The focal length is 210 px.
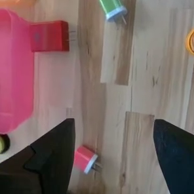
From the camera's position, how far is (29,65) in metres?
0.350

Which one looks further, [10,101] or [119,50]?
[10,101]

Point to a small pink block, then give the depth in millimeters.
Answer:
[86, 158], 334 millimeters

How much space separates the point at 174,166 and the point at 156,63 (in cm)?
24.3

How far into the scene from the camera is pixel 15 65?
1.017 ft

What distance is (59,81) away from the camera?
14.07 inches

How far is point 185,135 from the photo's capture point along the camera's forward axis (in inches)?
3.33

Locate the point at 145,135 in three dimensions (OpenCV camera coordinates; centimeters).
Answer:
(7.4, 5.9, 32.9)

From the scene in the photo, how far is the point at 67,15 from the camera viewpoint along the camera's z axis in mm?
335

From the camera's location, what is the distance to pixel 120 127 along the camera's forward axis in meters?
0.339

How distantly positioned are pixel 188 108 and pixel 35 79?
25.2 centimetres

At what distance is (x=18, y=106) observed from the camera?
0.335 meters

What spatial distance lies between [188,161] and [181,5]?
0.272 metres

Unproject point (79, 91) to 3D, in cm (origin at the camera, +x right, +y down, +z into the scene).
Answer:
(-2.9, -0.9, 34.9)

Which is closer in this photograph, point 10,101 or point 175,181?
point 175,181

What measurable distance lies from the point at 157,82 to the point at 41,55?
197mm

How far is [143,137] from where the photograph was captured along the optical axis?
330 mm

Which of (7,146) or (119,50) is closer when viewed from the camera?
(119,50)
